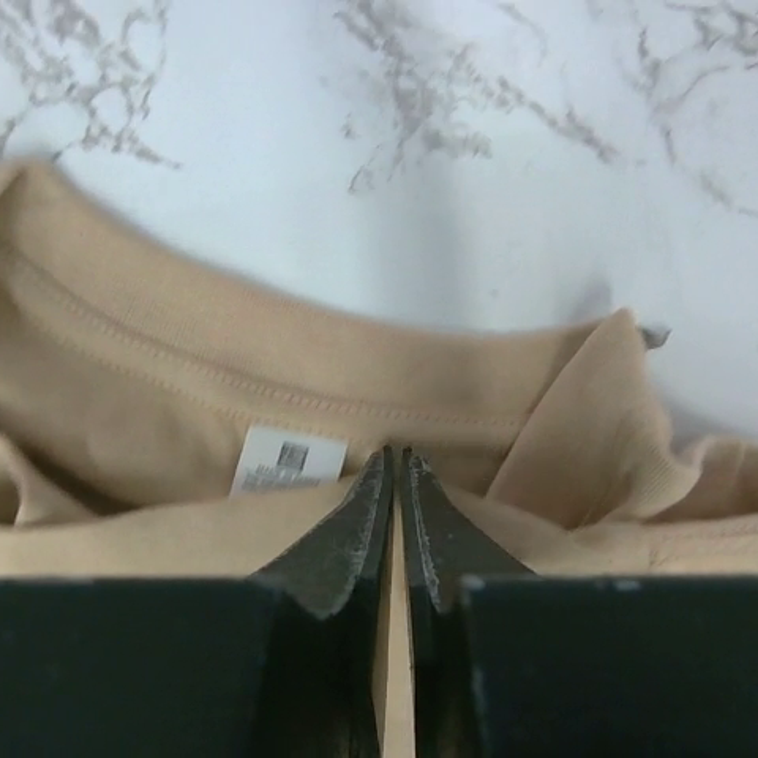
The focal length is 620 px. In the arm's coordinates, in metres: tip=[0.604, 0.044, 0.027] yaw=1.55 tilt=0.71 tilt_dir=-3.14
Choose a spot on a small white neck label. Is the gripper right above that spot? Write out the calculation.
Small white neck label: at (278, 458)
Spot straight below the gripper: (396, 461)
Error right in the image ~ -0.028 m
Error up in the image ~ 0.002 m
Image right, in the arm's axes = (cos(yaw), sin(yaw)) = (cos(1.55), sin(1.55)) = (0.021, 1.000)
Image up, in the arm's axes = (-sin(yaw), cos(yaw)) = (-1.000, 0.021)
Move = error right * image right + error up * image up = -0.028 * (0.021, 1.000) + 0.002 * (-1.000, 0.021) = (-0.003, -0.028) m
Target = tip + move = (0.604, 0.044) + (-0.003, -0.028) = (0.601, 0.016) m
Distance to move = sqrt((-0.003)**2 + (-0.028)**2) = 0.028 m
Lined up (within 0.02 m)? 0.028 >= 0.02, so no
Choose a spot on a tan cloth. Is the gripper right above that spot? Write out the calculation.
Tan cloth: at (89, 371)
Spot straight below the gripper: (396, 461)
Error right in the image ~ -0.075 m
Error up in the image ~ 0.023 m
Image right, in the arm's axes = (cos(yaw), sin(yaw)) = (cos(1.55), sin(1.55)) = (0.021, 1.000)
Image up, in the arm's axes = (-sin(yaw), cos(yaw)) = (-1.000, 0.021)
Move = error right * image right + error up * image up = -0.075 * (0.021, 1.000) + 0.023 * (-1.000, 0.021) = (-0.025, -0.075) m
Target = tip + move = (0.604, 0.044) + (-0.025, -0.075) = (0.579, -0.031) m
Distance to move = sqrt((-0.025)**2 + (-0.075)**2) = 0.079 m
Lined up (within 0.02 m)? 0.079 >= 0.02, so no
